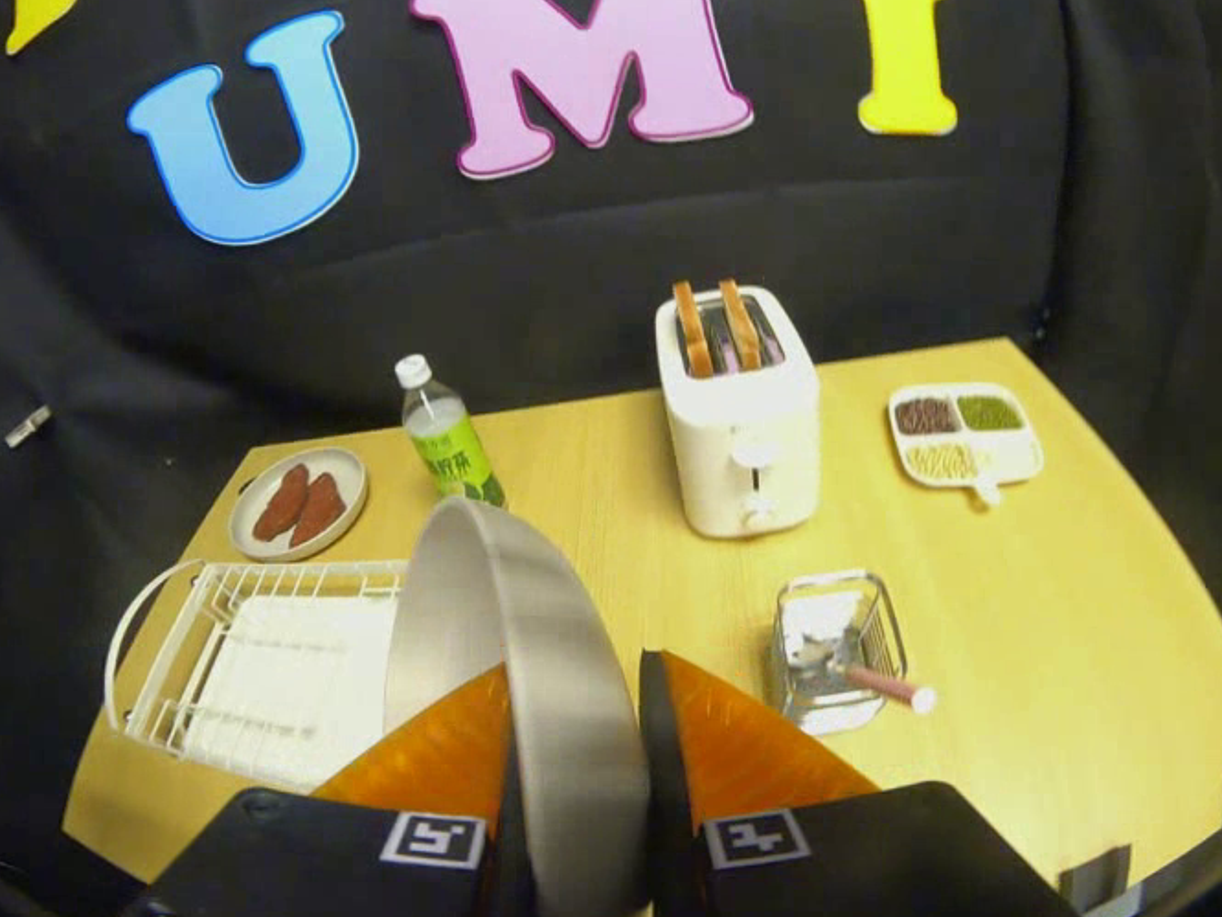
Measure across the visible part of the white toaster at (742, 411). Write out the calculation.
Real span ~ 11.3 cm
Endpoints: (670, 424), (816, 398)
Span in the image = sqrt((816 - 670)**2 + (424 - 398)**2) = 148 px
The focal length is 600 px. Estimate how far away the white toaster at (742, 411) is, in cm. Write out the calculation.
Depth = focal length * real span / span in the image = 600 * 11.3 / 148 = 45.8 cm
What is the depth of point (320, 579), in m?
0.550
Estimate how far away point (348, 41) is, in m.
0.509
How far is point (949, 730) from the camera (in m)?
0.310
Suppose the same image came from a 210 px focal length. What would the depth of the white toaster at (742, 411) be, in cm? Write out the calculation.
Depth = focal length * real span / span in the image = 210 * 11.3 / 148 = 16.0 cm
